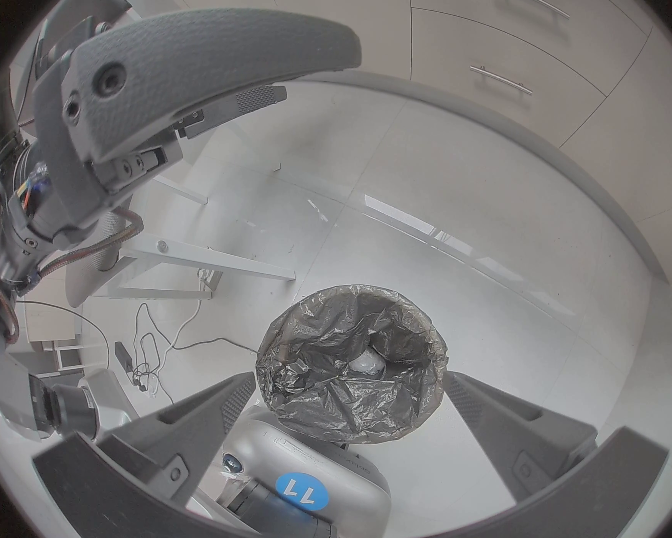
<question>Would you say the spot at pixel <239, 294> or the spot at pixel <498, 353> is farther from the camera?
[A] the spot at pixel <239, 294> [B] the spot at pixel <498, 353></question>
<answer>A</answer>
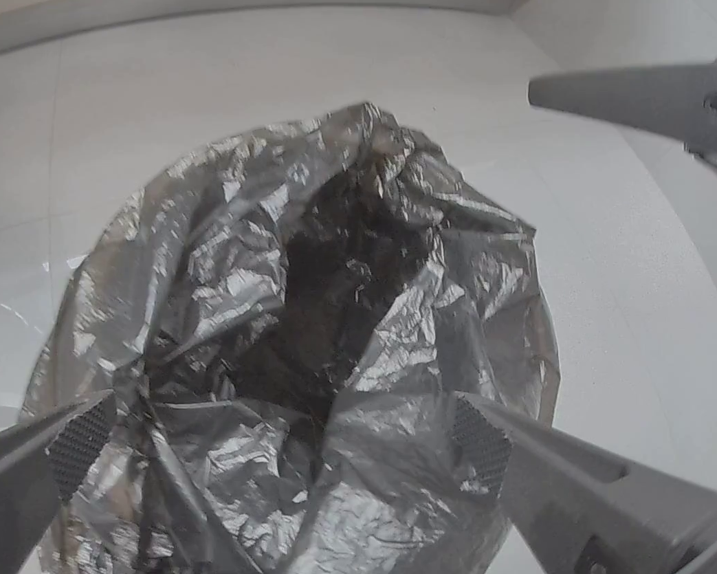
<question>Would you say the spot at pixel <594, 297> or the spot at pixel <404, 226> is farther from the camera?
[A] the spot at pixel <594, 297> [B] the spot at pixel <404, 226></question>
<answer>A</answer>
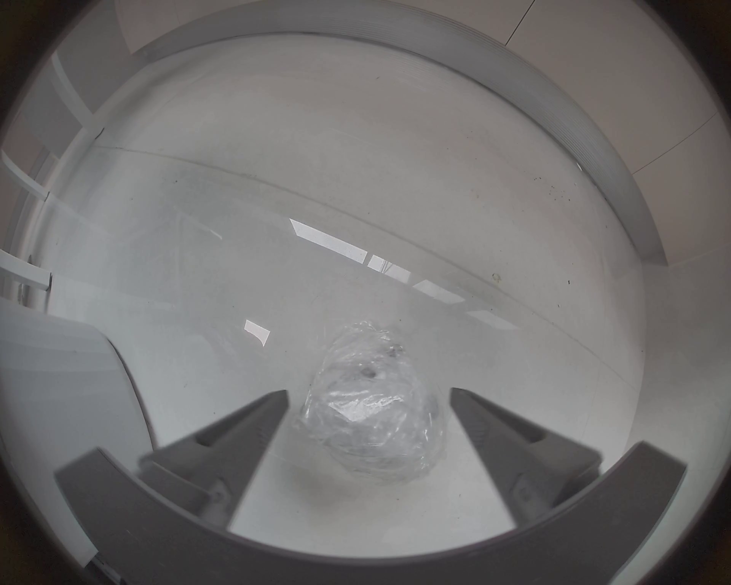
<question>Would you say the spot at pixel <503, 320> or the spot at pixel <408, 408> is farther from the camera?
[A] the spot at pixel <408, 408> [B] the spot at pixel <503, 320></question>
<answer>B</answer>
